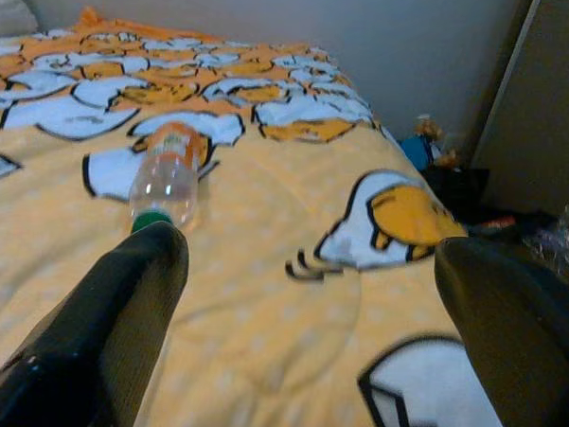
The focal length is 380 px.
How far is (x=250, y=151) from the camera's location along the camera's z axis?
1.432 feet

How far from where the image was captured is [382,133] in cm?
54.7

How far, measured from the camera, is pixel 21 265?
26.9 centimetres

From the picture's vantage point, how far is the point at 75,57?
87.2cm

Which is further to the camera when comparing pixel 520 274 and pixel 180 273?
pixel 180 273

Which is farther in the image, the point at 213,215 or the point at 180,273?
the point at 213,215

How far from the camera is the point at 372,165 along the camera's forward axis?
1.388ft

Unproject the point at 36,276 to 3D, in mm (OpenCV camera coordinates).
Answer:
(-171, 44, 262)

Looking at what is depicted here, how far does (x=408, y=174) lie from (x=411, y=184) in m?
0.029

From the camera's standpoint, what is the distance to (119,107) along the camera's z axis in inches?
22.30

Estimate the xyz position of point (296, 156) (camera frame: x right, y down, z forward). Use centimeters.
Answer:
(1.3, -6.3, 43.0)

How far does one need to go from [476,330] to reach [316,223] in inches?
9.58

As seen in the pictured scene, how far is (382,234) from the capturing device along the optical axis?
322 millimetres

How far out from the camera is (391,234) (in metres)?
0.322

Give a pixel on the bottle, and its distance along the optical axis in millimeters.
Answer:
[166,175], 323 millimeters

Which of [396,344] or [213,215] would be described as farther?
[213,215]

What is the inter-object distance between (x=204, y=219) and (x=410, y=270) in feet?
0.555

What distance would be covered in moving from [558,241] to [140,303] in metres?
0.972
